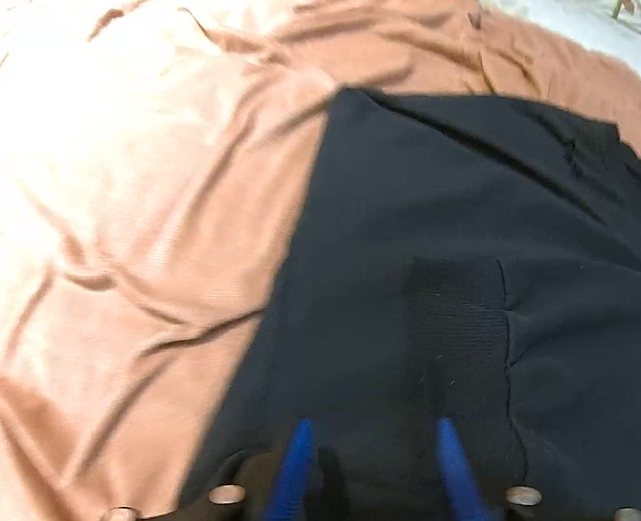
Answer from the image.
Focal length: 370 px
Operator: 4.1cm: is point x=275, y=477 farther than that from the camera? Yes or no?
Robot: yes
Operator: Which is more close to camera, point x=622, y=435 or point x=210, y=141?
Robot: point x=622, y=435
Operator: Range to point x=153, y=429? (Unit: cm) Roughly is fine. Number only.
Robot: 14
